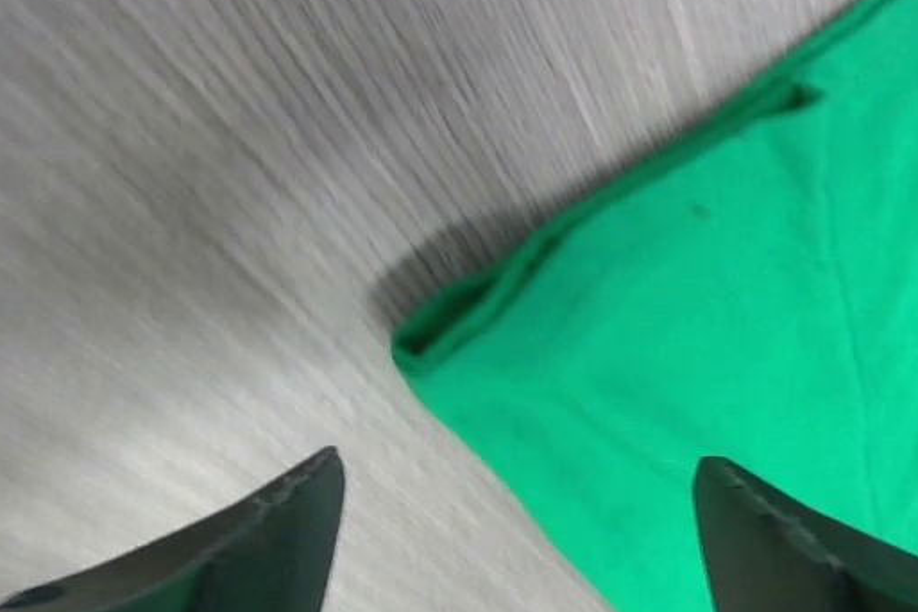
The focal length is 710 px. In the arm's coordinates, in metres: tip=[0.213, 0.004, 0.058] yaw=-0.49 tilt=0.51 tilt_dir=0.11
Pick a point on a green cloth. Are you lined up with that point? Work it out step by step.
Green cloth: at (843, 294)
Where the gripper would land: (449, 356)
Gap right in the image ≈ 0.141 m
Gap up in the image ≈ -0.012 m, ignoring height (the point only appears above the landing spot because of the viewpoint)
Image right, in the arm's axes = (cos(yaw), sin(yaw)) = (cos(-0.49), sin(-0.49)) = (0.882, -0.471)
Image up, in the arm's axes = (-sin(yaw), cos(yaw)) = (0.471, 0.882)
Move = gap right * image right + gap up * image up = 0.141 * (0.882, -0.471) + (-0.012) * (0.471, 0.882) = (0.119, -0.077) m
Goal = tip + move = (0.213, 0.004) + (0.119, -0.077) = (0.332, -0.073) m
Distance to move = sqrt(0.119^2 + (-0.077)^2) = 0.142 m
Lined up (within 0.02 m)? 0.142 >= 0.02, so no
